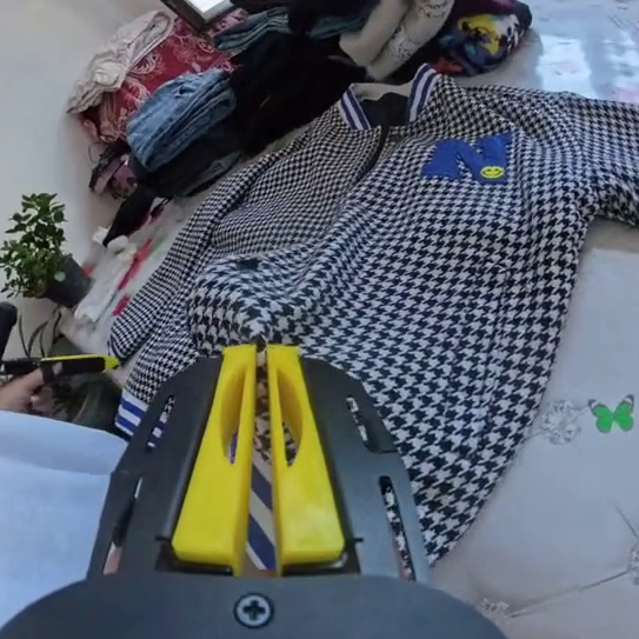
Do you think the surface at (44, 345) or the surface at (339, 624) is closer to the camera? the surface at (339, 624)
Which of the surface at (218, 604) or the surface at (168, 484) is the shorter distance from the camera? the surface at (218, 604)
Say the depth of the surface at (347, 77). 63.1 cm
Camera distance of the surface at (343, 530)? 6.1 cm
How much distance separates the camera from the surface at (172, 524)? 5.5 cm
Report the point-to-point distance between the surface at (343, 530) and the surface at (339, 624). 2.2 cm
